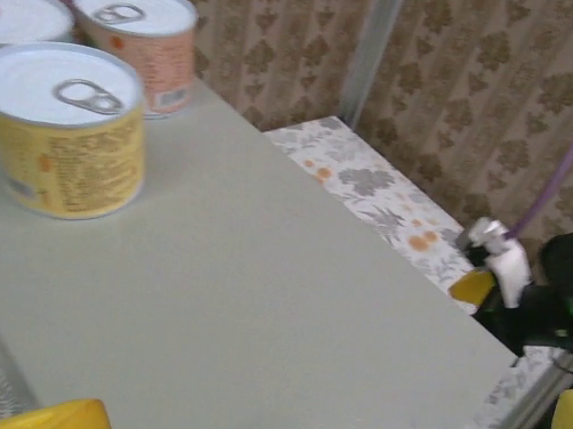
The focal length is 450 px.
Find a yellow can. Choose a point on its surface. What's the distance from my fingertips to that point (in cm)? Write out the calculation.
Where the fingertips would meet: pixel (330, 416), depth ≈ 9.4 cm
Yellow can: pixel (62, 134), depth ≈ 20.5 cm
Forward = object depth − fingertip depth = 20.5 − 9.4 = 11.1 cm
Right of the fingertips ≈ -12.3 cm
Down from the fingertips ≈ -9.0 cm
Straight-line distance = √(forward² + right² + down²) = √(11.1² + (-12.3)² + (-9.0)²) = 18.9 cm
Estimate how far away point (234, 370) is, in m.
0.210
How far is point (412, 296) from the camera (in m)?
0.272
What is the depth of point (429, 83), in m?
0.928
